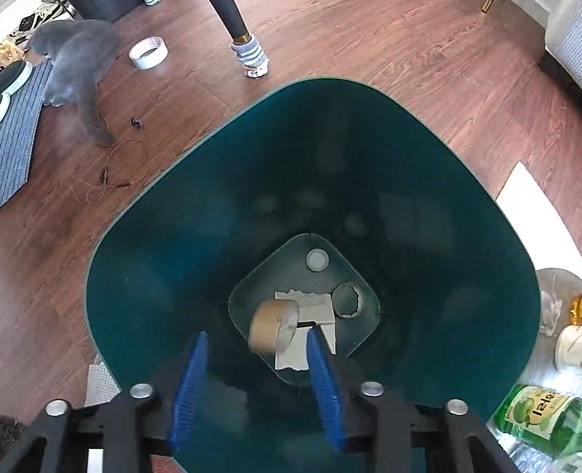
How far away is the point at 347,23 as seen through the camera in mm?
560

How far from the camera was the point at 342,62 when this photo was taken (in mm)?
521

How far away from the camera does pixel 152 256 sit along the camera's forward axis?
7.15 inches

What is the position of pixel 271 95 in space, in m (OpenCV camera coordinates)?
(-0.009, -0.080, 0.154)

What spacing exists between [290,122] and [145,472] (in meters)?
0.192

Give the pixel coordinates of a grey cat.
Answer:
(79,62)

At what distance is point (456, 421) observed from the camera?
0.200 feet

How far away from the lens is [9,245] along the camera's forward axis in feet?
1.425

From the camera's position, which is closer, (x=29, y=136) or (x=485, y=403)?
(x=485, y=403)

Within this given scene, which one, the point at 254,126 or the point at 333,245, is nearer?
the point at 254,126

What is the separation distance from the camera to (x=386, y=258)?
30.9cm

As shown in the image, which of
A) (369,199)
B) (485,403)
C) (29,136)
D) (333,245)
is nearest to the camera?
(485,403)

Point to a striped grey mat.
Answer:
[7,143]

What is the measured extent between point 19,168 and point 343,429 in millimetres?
818

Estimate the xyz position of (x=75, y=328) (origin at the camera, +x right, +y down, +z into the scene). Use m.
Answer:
(-0.376, 0.158, 0.397)

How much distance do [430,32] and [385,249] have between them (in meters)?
0.660

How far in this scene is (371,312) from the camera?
0.395 metres

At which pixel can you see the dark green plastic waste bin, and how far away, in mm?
(170, 240), 191 mm

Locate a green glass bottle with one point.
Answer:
(563,422)

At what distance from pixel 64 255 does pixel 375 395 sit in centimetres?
56.8

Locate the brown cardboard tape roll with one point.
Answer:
(271, 324)

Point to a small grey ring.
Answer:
(348,300)

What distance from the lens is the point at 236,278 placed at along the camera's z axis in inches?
15.21
